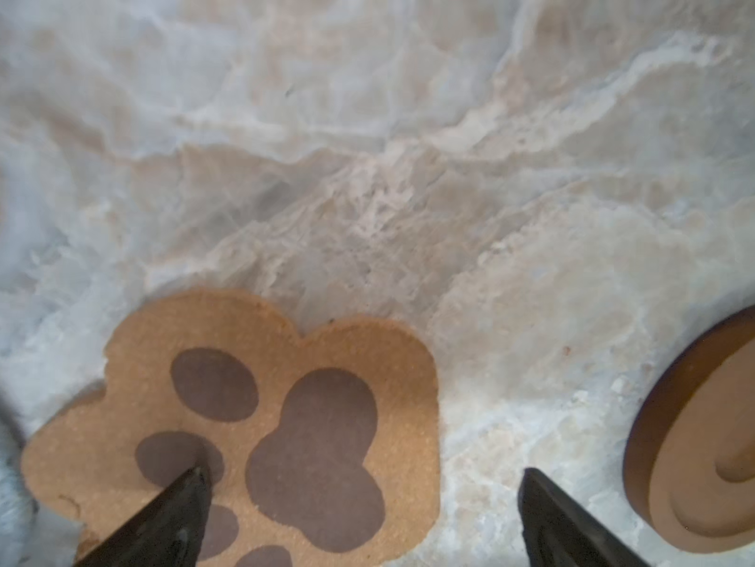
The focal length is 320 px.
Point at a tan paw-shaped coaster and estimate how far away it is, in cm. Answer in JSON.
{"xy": [311, 416], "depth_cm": 9.8}
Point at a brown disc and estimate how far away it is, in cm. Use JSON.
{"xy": [726, 443], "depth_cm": 13.0}
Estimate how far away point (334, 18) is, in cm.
7.4
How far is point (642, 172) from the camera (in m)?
0.097
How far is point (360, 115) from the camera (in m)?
0.080
